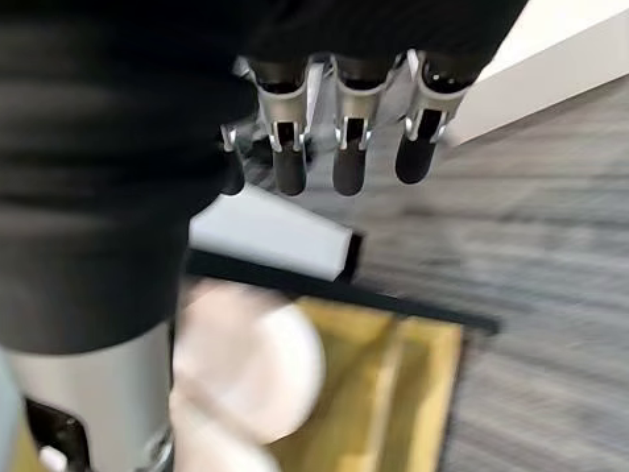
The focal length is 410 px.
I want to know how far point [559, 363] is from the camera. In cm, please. The depth is 57.1 cm.
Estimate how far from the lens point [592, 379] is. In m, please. Roughly 0.547 m from the viewpoint.
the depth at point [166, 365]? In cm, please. 6.2 cm or so.
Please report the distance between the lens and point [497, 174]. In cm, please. 67.9 cm.
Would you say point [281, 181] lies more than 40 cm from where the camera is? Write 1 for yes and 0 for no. 0
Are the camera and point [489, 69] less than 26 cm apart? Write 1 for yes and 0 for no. 0
